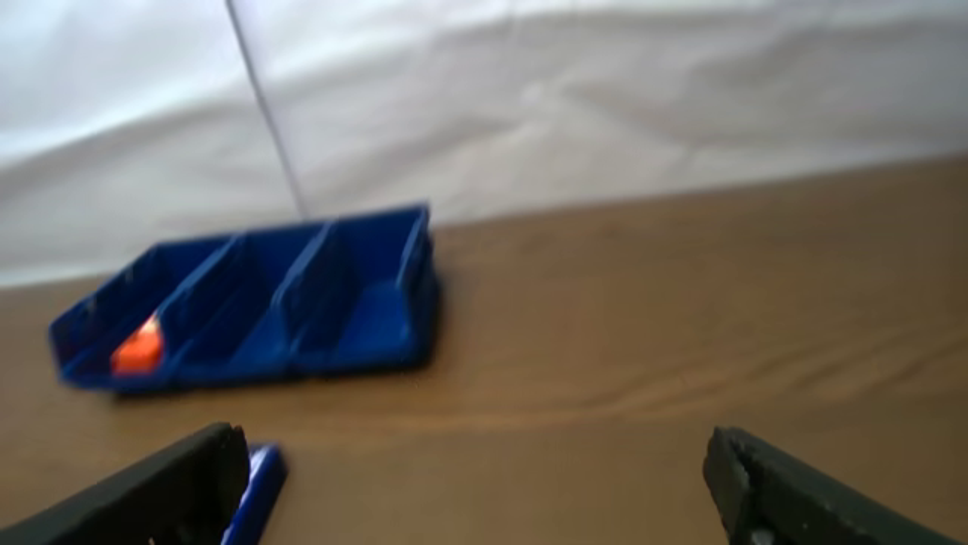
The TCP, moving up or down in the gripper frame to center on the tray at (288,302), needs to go 0.12m down.
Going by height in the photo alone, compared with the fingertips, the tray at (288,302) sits higher.
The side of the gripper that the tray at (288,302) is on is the left.
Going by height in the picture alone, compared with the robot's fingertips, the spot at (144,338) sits higher.
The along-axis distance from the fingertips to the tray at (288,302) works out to 0.25m.
